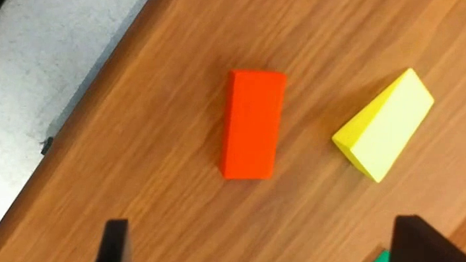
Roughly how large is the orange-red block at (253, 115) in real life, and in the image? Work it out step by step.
Real size ~ 6.2 cm
Opposite edges: (247, 178), (258, 71)
Size in pixels = sqrt((258 - 247)**2 + (178 - 71)**2) = 108 px
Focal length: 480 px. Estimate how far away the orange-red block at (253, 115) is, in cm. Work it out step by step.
Depth = focal length * real size / size in pixels = 480 * 6.2 / 108 = 27.6 cm
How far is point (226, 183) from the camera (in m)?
0.299
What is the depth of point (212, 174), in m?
0.296
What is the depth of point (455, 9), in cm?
27.9
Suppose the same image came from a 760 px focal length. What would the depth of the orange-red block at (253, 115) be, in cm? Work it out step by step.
Depth = focal length * real size / size in pixels = 760 * 6.2 / 108 = 43.6 cm
